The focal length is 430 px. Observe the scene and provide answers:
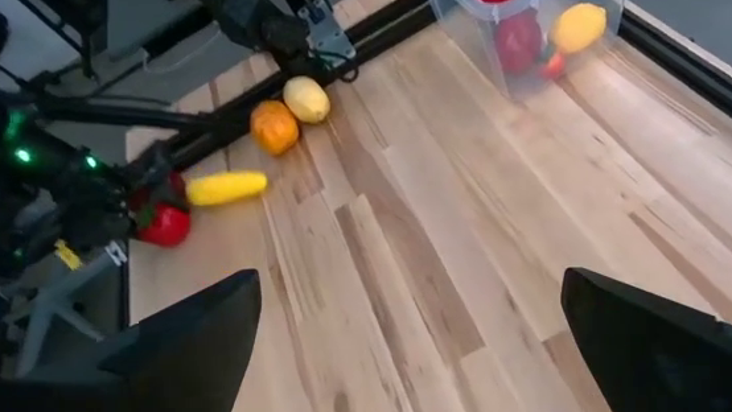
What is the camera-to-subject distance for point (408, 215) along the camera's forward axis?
0.495 metres

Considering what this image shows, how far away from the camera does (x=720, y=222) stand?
0.367m

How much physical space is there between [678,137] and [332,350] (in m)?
0.414

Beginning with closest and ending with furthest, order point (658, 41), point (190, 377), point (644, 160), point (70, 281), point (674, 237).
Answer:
point (190, 377)
point (674, 237)
point (644, 160)
point (658, 41)
point (70, 281)

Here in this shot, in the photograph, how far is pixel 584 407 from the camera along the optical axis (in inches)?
13.37

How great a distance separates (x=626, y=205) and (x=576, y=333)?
0.370m

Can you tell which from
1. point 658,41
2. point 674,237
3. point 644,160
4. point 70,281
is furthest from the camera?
point 70,281

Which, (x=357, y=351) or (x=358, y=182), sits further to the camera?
(x=358, y=182)

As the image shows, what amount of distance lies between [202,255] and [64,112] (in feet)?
0.860

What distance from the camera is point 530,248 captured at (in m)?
0.421

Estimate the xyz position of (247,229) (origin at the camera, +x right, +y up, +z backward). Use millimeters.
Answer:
(-158, -31, -580)

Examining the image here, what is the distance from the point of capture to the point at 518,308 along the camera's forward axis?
0.398 m

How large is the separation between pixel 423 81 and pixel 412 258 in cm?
26.4

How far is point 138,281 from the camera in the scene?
60.9 centimetres

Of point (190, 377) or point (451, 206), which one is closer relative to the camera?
point (190, 377)

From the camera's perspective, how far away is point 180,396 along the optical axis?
72 mm

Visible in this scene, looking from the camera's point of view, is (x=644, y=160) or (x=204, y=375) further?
(x=644, y=160)

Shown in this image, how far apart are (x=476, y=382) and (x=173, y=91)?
8.155 feet

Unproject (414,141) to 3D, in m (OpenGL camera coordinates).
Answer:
(0.062, 0.081, -0.546)

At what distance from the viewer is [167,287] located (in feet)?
1.914

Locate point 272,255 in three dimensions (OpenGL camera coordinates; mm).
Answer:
(-116, -62, -541)

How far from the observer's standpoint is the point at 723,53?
1363 millimetres

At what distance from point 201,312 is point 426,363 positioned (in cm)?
36.2
